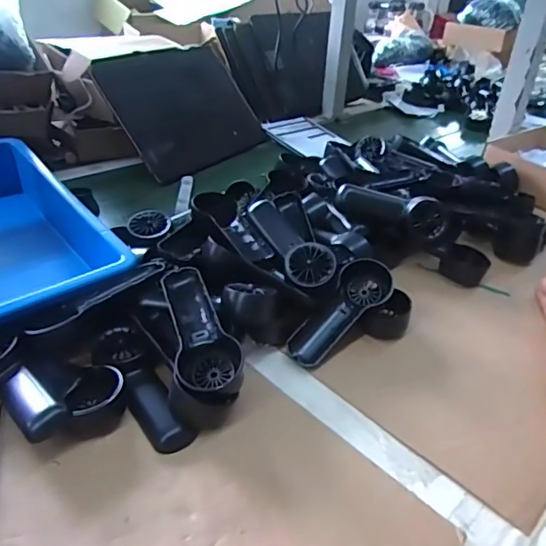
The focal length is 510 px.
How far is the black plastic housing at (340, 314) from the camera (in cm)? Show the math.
Opposite edges: (289, 355), (384, 264)
Physical size ≈ 14.8 cm
Apparent size = √((384 - 289)² + (355 - 264)²) = 132 px
Depth = focal length · physical size / apparent size = 510 · 14.8 / 132 = 57.2 cm
